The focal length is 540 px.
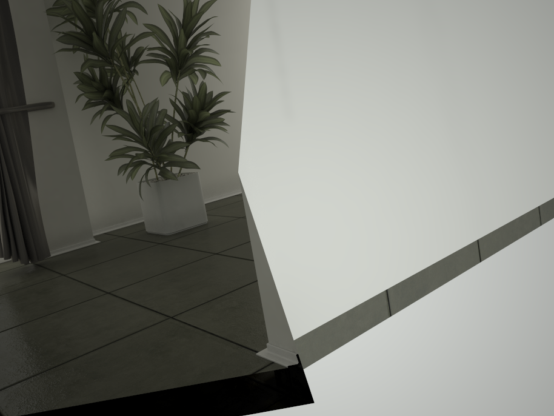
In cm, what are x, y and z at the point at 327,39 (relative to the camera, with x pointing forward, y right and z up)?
(168, 16, 54)

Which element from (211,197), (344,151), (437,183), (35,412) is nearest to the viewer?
(35,412)

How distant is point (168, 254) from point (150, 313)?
35.2 inches

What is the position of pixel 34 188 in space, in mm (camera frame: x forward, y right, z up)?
(3268, -1471, 117)

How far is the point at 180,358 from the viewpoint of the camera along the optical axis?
5.42 feet

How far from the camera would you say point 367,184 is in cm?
182

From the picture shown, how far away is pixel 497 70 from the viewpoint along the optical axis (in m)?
2.36

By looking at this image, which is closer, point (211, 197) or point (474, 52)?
point (474, 52)

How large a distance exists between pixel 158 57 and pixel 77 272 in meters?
1.68

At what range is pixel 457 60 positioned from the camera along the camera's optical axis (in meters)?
2.16

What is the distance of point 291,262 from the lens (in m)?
1.62

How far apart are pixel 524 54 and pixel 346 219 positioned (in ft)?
4.77

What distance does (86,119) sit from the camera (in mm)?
3894

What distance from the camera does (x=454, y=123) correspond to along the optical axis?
2.15 m

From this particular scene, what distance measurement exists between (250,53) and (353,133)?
0.48m

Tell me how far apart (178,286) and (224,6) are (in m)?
3.08

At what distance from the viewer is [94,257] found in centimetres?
323

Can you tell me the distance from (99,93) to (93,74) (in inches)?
5.7

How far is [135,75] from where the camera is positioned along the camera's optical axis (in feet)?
13.5

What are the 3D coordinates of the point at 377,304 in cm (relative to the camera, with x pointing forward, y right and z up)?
(188, 35, -33)

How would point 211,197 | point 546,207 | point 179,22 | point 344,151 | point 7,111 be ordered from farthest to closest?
point 211,197 → point 179,22 → point 7,111 → point 546,207 → point 344,151

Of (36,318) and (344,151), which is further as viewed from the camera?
(36,318)
